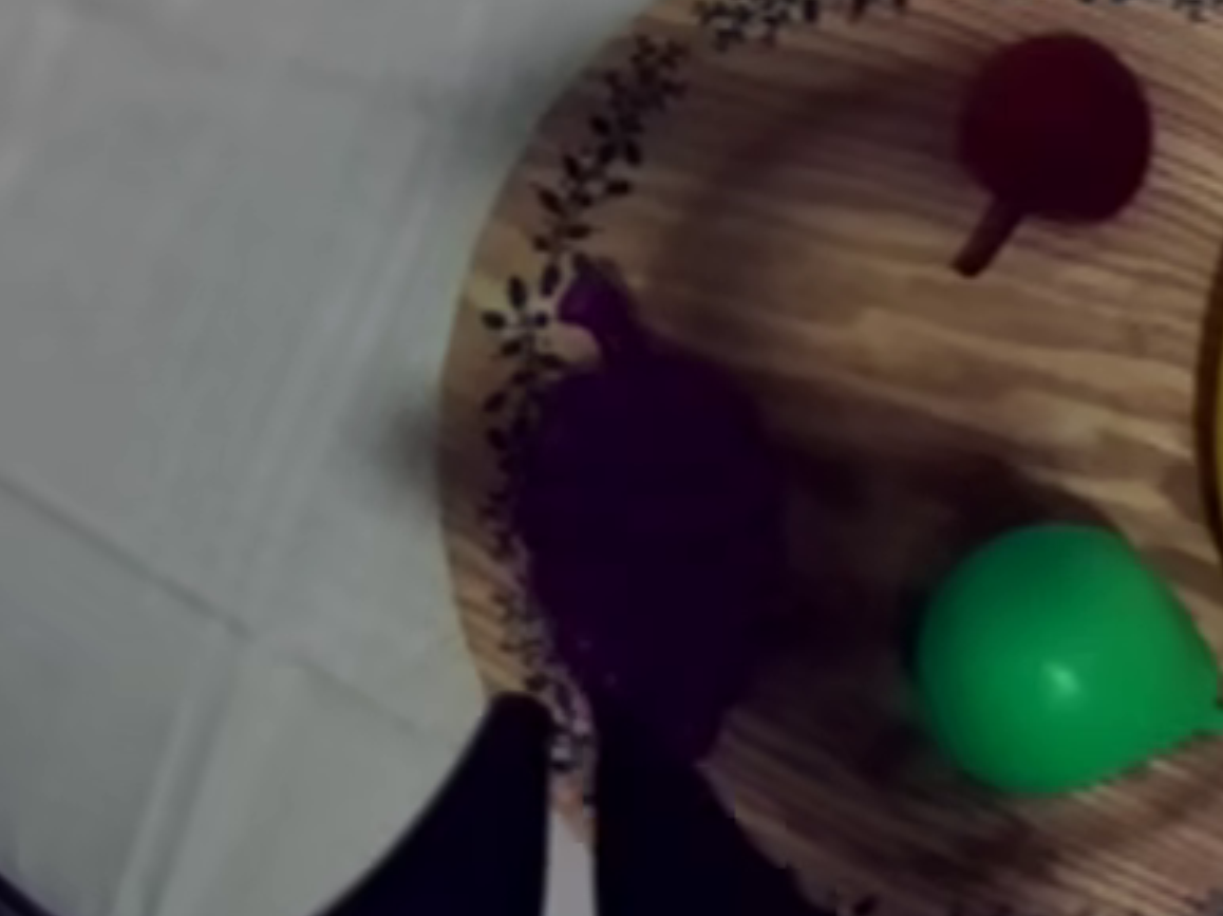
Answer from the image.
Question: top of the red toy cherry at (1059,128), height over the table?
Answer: 42 millimeters

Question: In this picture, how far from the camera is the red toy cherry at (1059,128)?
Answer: 267 millimeters

